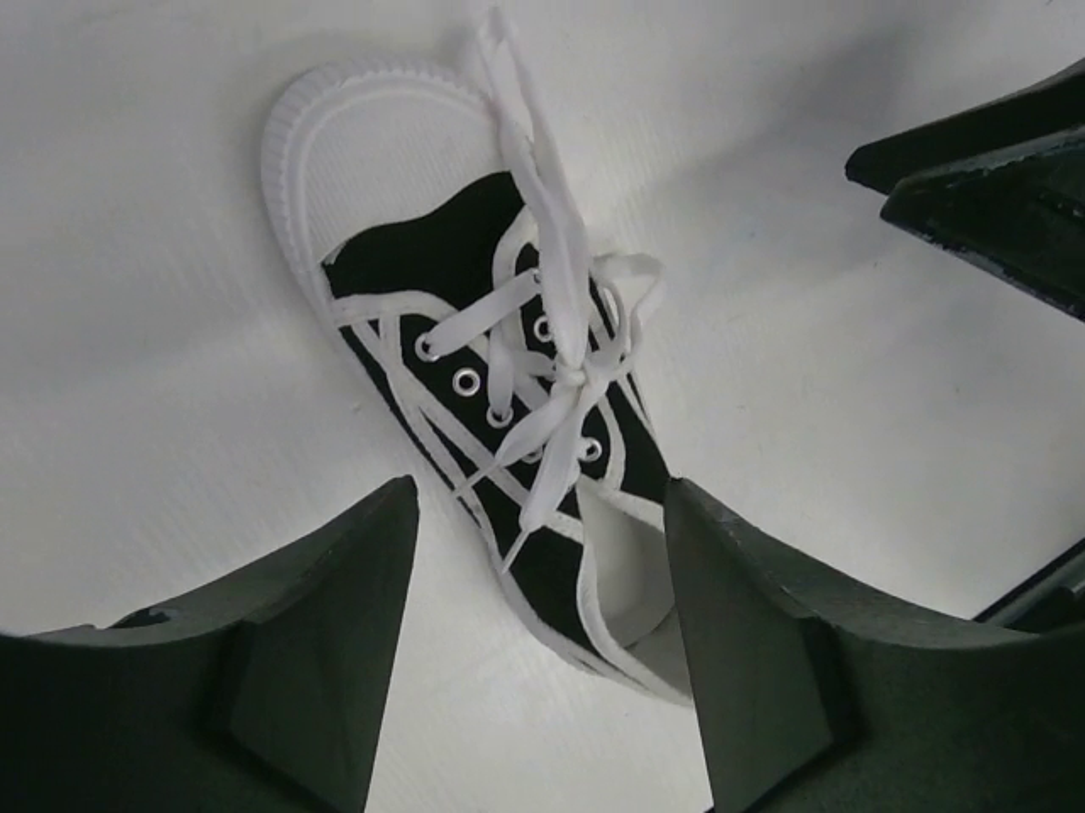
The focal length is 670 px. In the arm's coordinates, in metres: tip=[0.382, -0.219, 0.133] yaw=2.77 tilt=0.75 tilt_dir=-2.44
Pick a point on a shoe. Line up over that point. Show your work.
Shoe: at (428, 221)
Going straight down, the gripper lands at: (458, 427)
Gap right in the image ≈ -0.002 m
Gap up in the image ≈ 0.063 m
Image right, in the arm's axes = (cos(yaw), sin(yaw)) = (cos(2.77), sin(2.77)) = (-0.932, 0.363)
Image up, in the arm's axes = (-sin(yaw), cos(yaw)) = (-0.363, -0.932)
Move = gap right · image right + gap up · image up = -0.002 · (-0.932, 0.363) + 0.063 · (-0.363, -0.932) = (-0.021, -0.059) m
Target = tip + move = (0.382, -0.219) + (-0.021, -0.059) = (0.361, -0.278) m
Distance to move = √((-0.021)² + (-0.059)²) = 0.063 m
Already lined up (within 0.02 m)? 0.063 ≥ 0.02, so no
